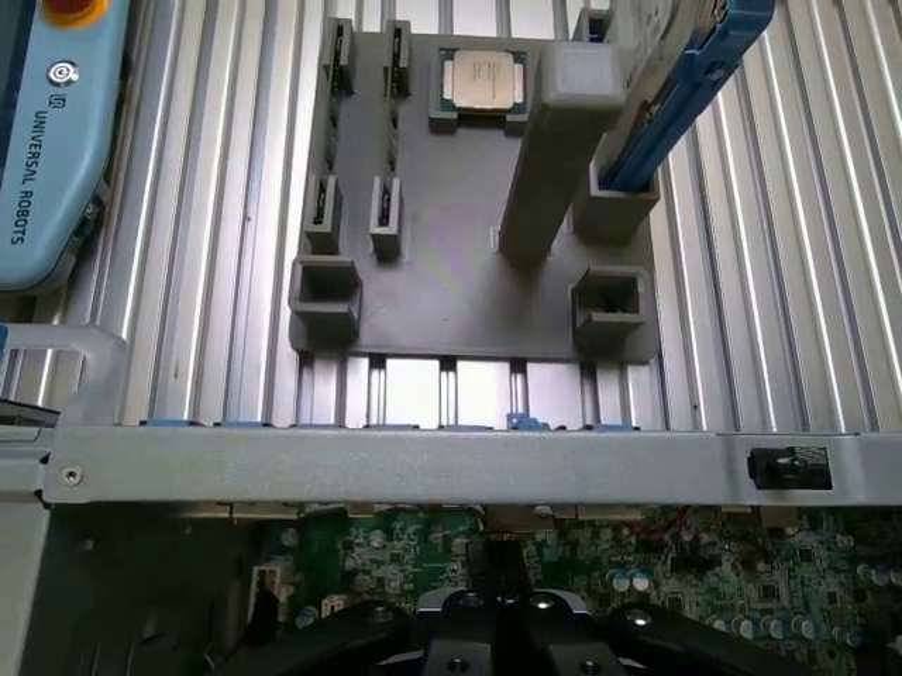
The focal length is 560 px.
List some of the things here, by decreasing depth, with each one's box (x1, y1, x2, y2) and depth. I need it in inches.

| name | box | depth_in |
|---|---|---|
| CPU processor chip | [441, 49, 524, 114] | 13.4 |
| blue and silver module | [0, 0, 128, 294] | 12.2 |
| green circuit board | [261, 508, 902, 675] | 10.4 |
| blue and silver module | [595, 0, 777, 193] | 8.5 |
| metal server chassis | [0, 325, 902, 506] | 4.9 |

